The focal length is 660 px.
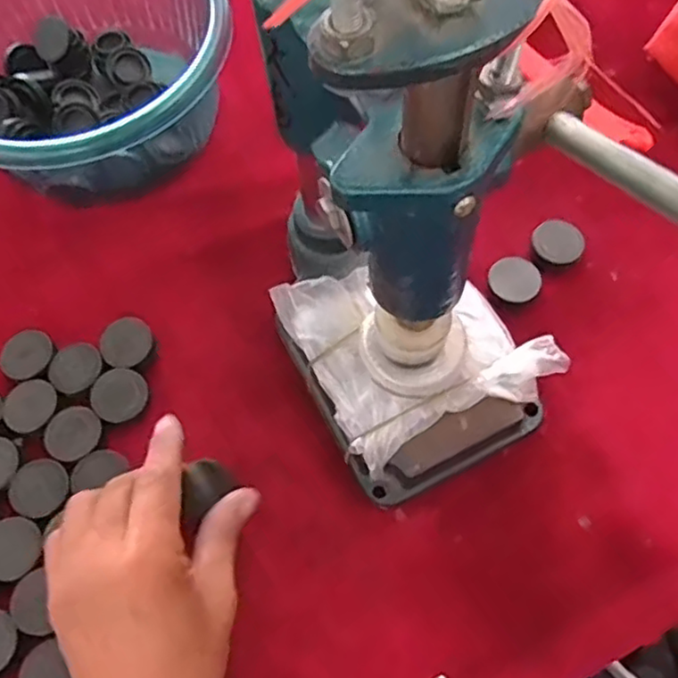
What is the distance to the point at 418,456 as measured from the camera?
355 mm

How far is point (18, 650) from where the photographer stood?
1.116 feet

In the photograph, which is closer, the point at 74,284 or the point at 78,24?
the point at 74,284

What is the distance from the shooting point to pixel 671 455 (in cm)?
36.3

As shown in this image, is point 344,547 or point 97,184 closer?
point 344,547

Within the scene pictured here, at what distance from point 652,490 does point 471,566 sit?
10.8 cm

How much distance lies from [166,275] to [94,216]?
81 millimetres

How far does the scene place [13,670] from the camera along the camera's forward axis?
0.34 m

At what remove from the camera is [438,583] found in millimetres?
355

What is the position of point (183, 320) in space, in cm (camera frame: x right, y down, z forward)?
(-9.8, -1.2, 41.6)

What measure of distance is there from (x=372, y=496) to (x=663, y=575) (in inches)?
6.15

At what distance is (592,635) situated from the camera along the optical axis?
13.26 inches

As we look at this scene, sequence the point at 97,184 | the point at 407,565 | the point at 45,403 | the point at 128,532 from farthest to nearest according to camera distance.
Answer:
1. the point at 97,184
2. the point at 45,403
3. the point at 407,565
4. the point at 128,532

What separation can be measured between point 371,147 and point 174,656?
0.733ft

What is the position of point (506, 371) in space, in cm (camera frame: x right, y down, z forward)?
(9.2, 1.8, 36.3)

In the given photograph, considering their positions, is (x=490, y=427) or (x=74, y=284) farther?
(x=74, y=284)

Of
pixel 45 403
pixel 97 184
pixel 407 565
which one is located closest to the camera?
pixel 407 565

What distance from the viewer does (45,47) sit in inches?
19.95

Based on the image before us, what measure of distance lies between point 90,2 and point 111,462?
14.59 inches

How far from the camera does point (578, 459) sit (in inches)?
14.88

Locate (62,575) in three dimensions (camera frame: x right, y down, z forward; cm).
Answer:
(-12.9, 11.1, 30.8)

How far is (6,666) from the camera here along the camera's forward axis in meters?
0.34

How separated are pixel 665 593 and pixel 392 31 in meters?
0.31
